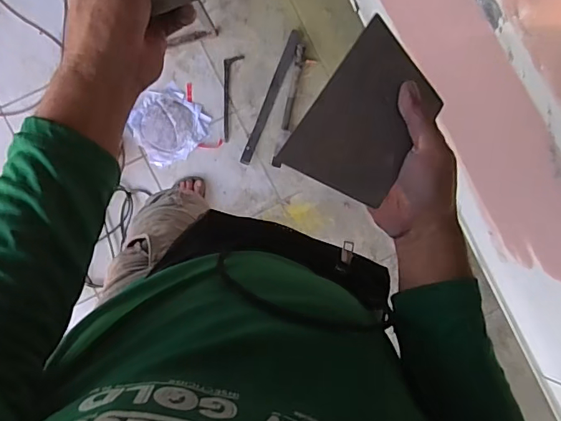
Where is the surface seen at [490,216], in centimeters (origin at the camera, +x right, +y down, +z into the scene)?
(43.0, 1.2, 95.5)

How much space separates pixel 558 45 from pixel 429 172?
0.38 m

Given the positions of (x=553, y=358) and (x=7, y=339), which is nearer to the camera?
(x=7, y=339)

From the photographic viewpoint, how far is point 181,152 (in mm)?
1450

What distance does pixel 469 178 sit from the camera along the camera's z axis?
98.2 cm

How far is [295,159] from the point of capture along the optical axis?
380mm

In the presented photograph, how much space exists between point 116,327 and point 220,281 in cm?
8.5

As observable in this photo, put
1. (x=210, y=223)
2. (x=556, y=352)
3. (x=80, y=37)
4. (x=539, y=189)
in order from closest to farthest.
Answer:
1. (x=80, y=37)
2. (x=210, y=223)
3. (x=539, y=189)
4. (x=556, y=352)

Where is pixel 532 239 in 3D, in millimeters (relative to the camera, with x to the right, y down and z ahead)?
(453, 52, 840)

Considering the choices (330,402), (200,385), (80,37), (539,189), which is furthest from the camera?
(539,189)

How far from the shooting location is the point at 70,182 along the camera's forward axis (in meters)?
0.34

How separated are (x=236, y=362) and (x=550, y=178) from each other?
2.120 ft

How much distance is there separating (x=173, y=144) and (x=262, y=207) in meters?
0.34

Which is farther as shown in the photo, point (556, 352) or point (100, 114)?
point (556, 352)

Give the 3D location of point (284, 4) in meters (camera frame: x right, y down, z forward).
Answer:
(0.013, -0.656, 1.487)

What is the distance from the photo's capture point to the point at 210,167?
1.45 meters

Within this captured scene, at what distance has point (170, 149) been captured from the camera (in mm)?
1443

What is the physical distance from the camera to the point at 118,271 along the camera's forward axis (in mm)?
558

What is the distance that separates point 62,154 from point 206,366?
0.18 meters

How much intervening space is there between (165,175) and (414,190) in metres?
1.15

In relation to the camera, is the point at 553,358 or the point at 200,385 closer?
the point at 200,385

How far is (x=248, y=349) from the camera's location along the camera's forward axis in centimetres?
29.6

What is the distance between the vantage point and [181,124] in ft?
4.74
